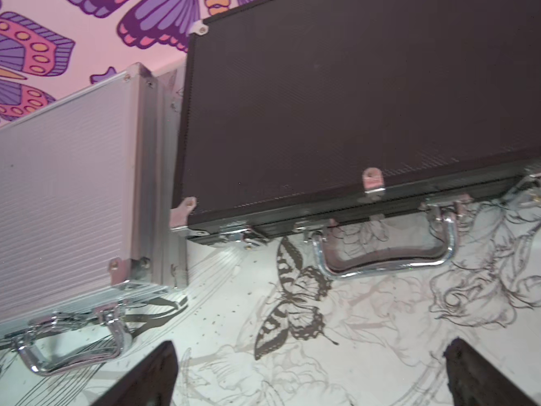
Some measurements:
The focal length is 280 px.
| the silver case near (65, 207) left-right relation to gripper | left |
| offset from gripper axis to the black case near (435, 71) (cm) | 8 right, then 8 up |
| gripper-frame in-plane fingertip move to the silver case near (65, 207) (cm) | 21 left, then 2 down |
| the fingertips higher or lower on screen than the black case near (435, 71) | lower |
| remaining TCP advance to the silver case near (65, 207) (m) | 0.14 |
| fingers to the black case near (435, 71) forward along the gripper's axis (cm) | 14 |
